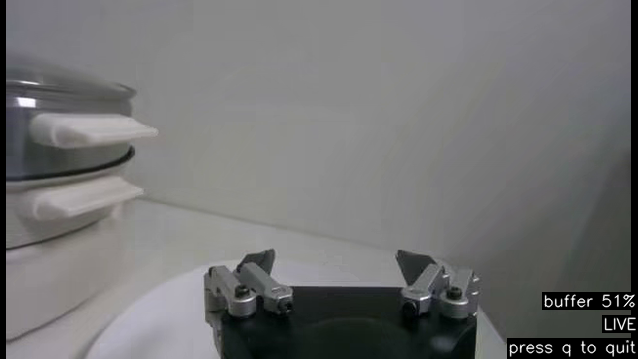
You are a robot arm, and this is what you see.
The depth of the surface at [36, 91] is 23.3 centimeters.
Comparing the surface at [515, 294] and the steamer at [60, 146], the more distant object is the surface at [515, 294].
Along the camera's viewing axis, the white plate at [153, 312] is 31.6 centimeters out.
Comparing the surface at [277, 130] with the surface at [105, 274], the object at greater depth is the surface at [277, 130].
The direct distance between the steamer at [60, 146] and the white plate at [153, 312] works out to 17.7 centimeters.
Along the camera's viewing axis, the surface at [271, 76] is 56.3 centimeters out.
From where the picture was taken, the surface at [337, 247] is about 58.5 centimeters away.
